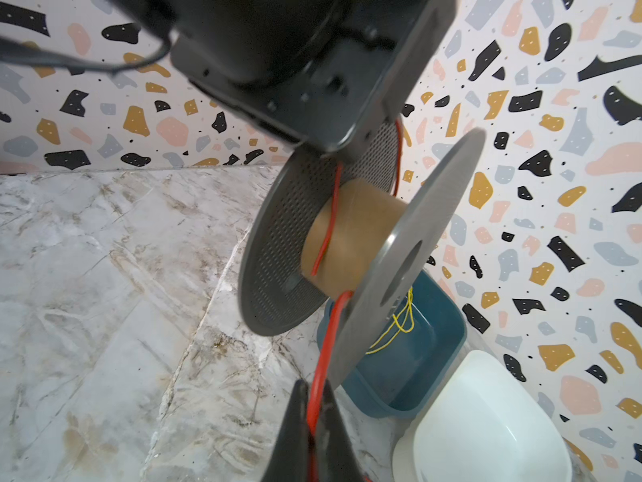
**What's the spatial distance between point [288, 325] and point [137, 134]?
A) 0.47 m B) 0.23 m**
A

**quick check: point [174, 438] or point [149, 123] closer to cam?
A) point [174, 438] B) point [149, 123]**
A

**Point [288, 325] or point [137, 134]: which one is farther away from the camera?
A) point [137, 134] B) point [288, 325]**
A

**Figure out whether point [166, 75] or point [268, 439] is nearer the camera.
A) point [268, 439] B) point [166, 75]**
A

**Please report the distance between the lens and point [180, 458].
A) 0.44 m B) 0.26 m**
B

